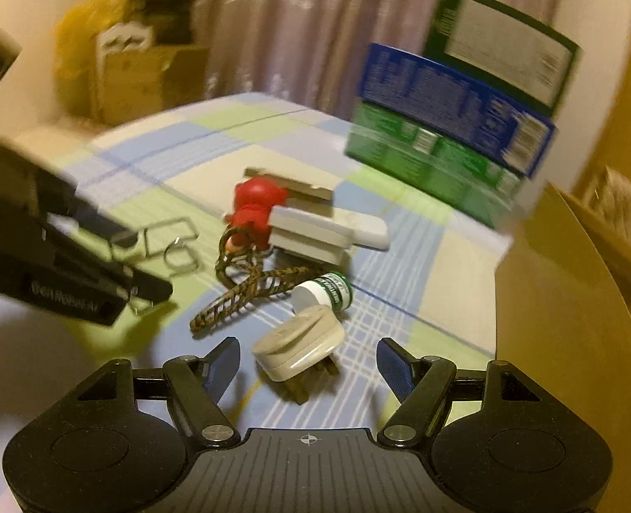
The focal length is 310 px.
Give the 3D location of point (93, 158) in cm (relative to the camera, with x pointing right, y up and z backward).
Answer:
(-29.0, 13.2, -31.9)

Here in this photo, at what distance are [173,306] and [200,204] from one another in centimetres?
12.9

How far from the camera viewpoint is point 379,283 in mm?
263

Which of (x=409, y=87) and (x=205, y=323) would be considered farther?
(x=409, y=87)

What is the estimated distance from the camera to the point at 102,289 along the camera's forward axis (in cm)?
10.4

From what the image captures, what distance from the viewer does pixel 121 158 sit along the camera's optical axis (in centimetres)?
33.2

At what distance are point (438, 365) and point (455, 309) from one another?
192 millimetres

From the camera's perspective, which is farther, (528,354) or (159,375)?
(528,354)

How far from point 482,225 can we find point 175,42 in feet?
6.193

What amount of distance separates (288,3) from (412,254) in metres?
1.520

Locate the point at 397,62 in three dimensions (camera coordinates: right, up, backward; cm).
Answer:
(11.2, 26.3, -35.2)

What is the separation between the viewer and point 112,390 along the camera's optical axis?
0.220 feet

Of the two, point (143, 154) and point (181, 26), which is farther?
point (181, 26)

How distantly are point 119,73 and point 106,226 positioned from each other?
1.176 m

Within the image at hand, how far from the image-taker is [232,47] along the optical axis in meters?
1.380

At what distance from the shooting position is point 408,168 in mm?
425

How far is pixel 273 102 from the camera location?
2.092 feet

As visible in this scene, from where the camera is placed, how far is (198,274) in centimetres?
22.3

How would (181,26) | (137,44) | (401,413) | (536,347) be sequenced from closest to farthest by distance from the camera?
(401,413)
(536,347)
(137,44)
(181,26)

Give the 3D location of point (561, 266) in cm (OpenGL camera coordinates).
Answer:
(17.7, -0.5, -17.3)

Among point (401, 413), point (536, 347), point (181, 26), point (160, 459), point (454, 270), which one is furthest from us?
point (181, 26)

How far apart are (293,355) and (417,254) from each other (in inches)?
8.07

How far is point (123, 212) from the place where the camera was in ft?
0.839
